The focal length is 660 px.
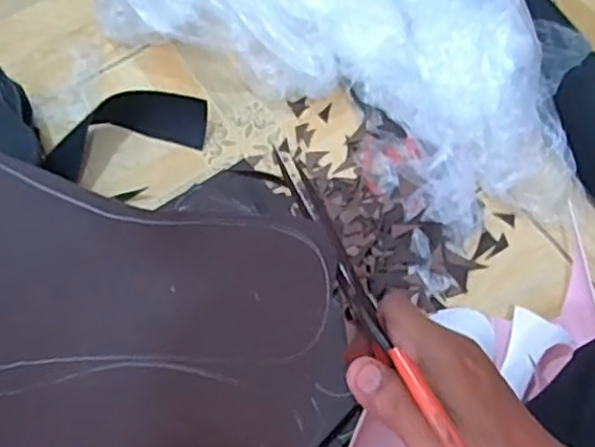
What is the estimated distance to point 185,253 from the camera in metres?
0.33

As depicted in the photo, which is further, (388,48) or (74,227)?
(388,48)

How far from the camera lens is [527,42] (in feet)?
2.25

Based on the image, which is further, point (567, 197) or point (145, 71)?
point (145, 71)

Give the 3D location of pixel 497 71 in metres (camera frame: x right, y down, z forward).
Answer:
(0.204, -0.154, 0.672)

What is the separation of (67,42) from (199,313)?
24.74 inches

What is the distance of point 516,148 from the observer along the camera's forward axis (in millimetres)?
655

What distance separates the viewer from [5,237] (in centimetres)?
30.5

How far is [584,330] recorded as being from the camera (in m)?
0.61

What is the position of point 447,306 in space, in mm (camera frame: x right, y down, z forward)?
(149, 82, 645)

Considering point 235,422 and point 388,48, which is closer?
point 235,422

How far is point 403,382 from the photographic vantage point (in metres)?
0.31

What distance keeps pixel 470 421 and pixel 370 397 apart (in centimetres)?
5.3

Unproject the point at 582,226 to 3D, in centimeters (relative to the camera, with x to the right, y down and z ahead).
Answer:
(29.4, 0.3, 67.1)

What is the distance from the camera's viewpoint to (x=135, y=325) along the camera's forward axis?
325 millimetres

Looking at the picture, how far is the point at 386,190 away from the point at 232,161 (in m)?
0.18

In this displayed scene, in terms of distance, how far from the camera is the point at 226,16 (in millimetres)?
748

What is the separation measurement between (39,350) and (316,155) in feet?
1.58

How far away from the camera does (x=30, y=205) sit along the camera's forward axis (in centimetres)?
30.7

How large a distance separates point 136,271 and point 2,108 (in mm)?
477

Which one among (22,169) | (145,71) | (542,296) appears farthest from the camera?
(145,71)

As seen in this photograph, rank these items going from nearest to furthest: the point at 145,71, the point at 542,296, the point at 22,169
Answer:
the point at 22,169 < the point at 542,296 < the point at 145,71

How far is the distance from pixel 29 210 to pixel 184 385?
11.2 centimetres
